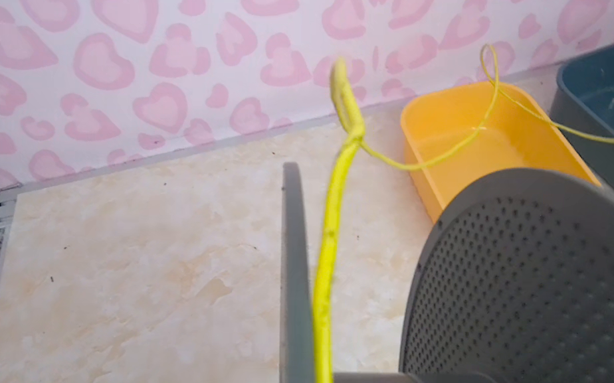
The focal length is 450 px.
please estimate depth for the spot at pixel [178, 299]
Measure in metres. 0.498
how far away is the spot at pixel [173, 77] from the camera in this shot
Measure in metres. 0.608
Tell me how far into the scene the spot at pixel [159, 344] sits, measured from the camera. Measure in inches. 18.3
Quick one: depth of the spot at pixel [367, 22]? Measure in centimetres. 62.1
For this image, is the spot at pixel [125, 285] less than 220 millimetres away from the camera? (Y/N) N.
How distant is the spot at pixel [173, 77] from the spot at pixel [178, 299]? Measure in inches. 11.0
